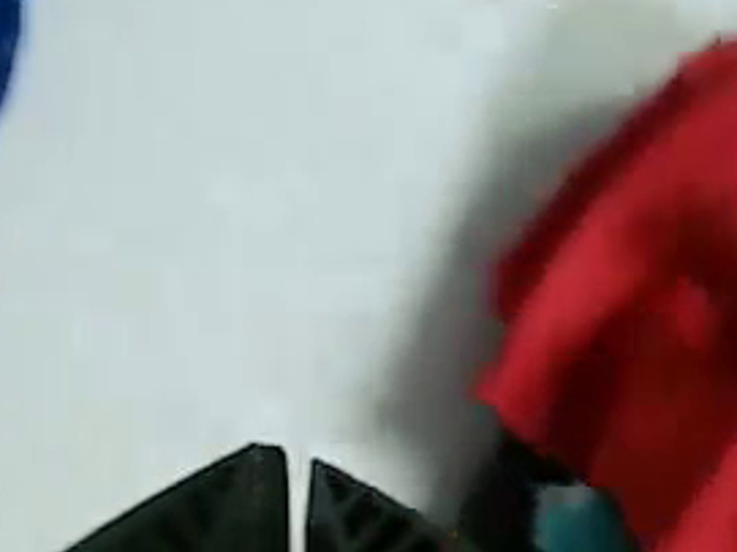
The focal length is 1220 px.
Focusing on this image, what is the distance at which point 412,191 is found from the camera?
27.9 centimetres

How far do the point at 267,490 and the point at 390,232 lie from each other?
0.488 ft

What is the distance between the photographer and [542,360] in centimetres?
24.9

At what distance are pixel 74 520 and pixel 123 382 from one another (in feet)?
0.10

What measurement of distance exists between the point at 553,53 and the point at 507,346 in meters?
0.08

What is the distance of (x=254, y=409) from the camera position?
261 mm

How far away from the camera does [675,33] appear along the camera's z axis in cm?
30.3

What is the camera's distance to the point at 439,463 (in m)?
0.27

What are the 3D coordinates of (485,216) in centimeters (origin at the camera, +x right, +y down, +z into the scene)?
(2.7, -1.4, 28.2)

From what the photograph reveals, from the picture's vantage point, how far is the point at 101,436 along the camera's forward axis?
0.25m

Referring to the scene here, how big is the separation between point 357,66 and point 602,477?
0.354 feet

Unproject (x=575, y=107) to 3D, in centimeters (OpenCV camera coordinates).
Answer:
(4.9, -4.0, 29.2)

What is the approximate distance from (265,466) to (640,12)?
0.666 feet

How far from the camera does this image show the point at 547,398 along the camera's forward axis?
24.8cm

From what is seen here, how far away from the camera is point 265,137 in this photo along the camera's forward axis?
272mm

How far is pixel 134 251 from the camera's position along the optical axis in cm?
26.1

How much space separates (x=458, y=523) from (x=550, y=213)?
0.07 m

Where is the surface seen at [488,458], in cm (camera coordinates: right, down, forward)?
(2.7, 4.1, 27.2)
